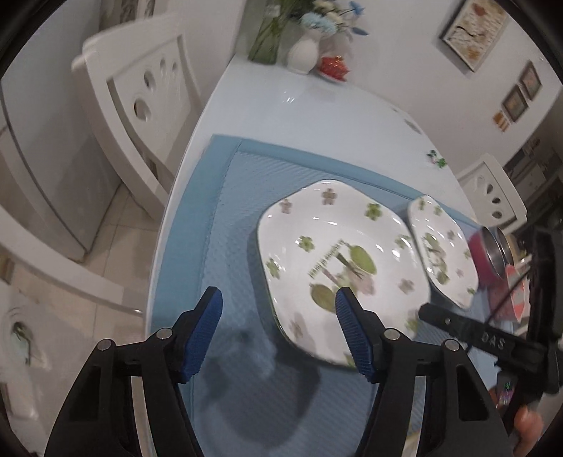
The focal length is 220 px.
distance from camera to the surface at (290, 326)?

I'd say 14.3 cm.

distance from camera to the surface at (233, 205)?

I'd say 21.6 cm.

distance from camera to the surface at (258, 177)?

I'd say 24.6 cm.

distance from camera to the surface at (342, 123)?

I'd say 42.6 cm.

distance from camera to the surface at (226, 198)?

I'd say 21.9 cm.

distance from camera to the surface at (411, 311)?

I'd say 18.7 cm.

